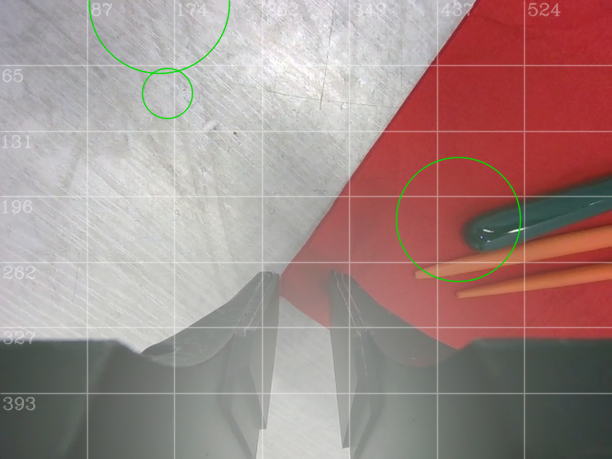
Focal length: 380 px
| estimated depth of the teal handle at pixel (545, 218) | 13.5 centimetres |
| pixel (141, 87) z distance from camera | 13.3 centimetres |
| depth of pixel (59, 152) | 13.9 centimetres |
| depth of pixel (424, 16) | 12.9 centimetres |
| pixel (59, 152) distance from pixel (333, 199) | 10.4 centimetres |
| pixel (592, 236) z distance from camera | 14.1 centimetres |
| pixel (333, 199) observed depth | 14.4 centimetres |
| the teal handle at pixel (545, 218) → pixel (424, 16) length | 8.3 centimetres |
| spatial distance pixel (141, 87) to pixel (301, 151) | 6.2 centimetres |
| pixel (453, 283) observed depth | 15.2 centimetres |
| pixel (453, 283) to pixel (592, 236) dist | 5.3 centimetres |
